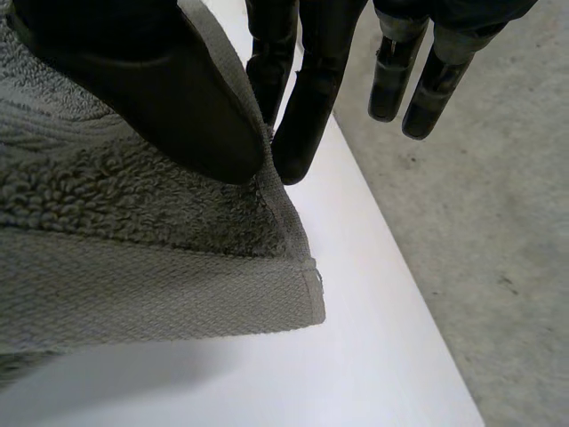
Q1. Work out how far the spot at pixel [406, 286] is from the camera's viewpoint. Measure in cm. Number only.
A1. 48.0

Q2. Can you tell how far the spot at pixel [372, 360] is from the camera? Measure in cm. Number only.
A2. 33.2

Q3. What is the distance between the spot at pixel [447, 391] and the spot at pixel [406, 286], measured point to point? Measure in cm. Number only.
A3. 13.3

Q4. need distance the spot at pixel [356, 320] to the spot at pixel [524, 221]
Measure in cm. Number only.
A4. 26.9

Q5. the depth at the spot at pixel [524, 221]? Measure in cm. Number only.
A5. 43.9

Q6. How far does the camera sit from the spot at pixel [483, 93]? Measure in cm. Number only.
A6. 46.2

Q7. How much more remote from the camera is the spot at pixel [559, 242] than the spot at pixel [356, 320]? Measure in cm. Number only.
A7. 7.5

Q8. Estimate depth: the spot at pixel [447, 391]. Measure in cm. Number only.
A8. 42.4

